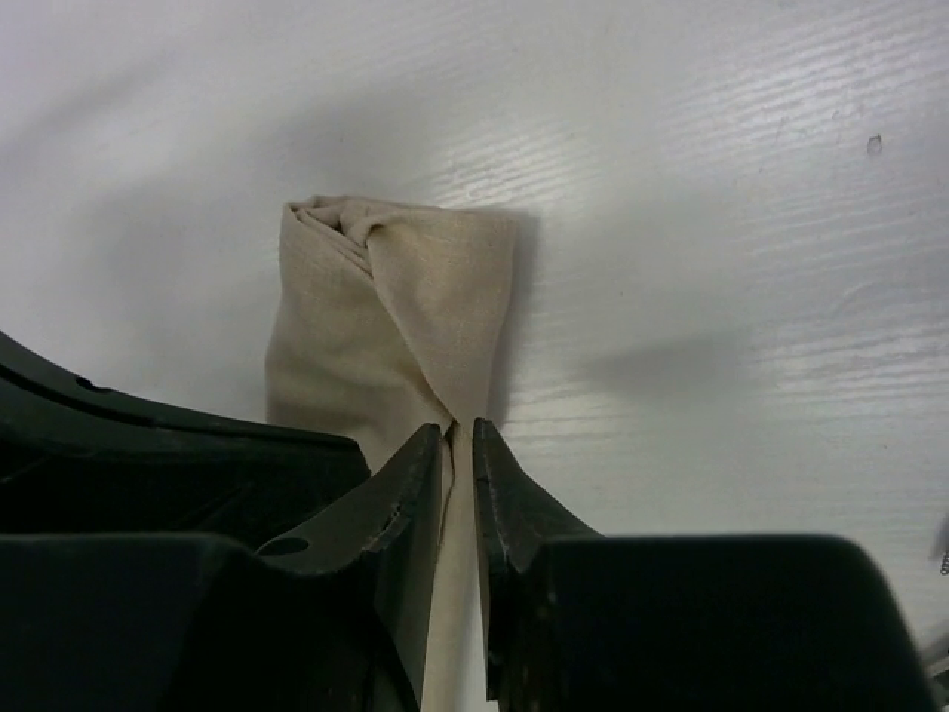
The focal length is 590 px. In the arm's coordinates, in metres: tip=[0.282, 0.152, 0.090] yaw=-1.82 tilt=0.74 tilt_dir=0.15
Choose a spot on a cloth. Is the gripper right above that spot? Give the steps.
Cloth: at (393, 303)
Where the gripper would land: (525, 377)
Offset right in the picture ≈ -0.034 m
Offset up in the picture ≈ 0.028 m
Picture right, in the arm's axes = (cos(yaw), sin(yaw)) = (cos(-1.82), sin(-1.82)) = (-0.247, -0.969)
Picture up, in the arm's axes = (-sin(yaw), cos(yaw)) = (0.969, -0.247)
Move = offset right * picture right + offset up * picture up = -0.034 * (-0.247, -0.969) + 0.028 * (0.969, -0.247) = (0.036, 0.026) m
New position = tip + move = (0.282, 0.152) + (0.036, 0.026) = (0.318, 0.178) m
Distance to move = sqrt(0.036^2 + 0.026^2) = 0.044 m
Lined up (within 0.02 m)? 0.044 >= 0.02, so no
